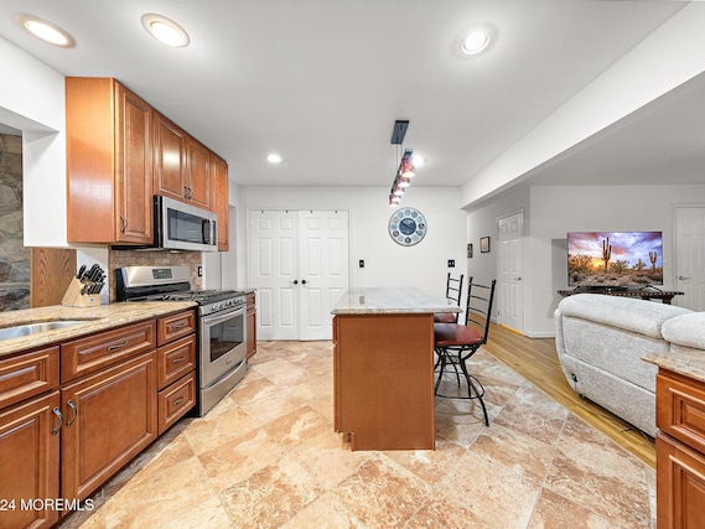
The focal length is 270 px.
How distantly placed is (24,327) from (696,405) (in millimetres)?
2896

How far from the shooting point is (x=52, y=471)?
1.26m

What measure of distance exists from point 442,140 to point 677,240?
4.73 metres

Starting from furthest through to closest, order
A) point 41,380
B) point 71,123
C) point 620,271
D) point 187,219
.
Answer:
point 620,271, point 187,219, point 71,123, point 41,380

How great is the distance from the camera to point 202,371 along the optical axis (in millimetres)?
2242

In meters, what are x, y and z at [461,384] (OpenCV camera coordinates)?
(1.09, 1.19, 2.65)

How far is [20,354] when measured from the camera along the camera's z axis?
117 centimetres

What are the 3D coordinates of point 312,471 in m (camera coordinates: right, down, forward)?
(-0.22, 1.19, 1.60)

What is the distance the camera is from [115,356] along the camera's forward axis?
1560 millimetres

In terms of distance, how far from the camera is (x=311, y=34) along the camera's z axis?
1472 millimetres

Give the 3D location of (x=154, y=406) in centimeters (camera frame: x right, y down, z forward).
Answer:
(-125, 90, 182)

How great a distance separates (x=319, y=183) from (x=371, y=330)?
122 inches

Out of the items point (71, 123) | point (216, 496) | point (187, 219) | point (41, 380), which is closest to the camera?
point (41, 380)

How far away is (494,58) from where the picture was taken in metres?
1.59

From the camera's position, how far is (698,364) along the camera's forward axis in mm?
799

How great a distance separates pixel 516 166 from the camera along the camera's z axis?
9.04 ft

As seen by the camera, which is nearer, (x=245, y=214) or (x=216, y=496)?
(x=216, y=496)

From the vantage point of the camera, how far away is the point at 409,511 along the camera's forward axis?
1.30m

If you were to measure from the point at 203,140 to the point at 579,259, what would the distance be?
5161 mm

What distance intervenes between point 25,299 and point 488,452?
4097 mm

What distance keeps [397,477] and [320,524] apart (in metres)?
0.47

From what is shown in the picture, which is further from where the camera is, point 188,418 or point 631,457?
point 188,418

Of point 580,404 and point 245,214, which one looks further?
point 245,214
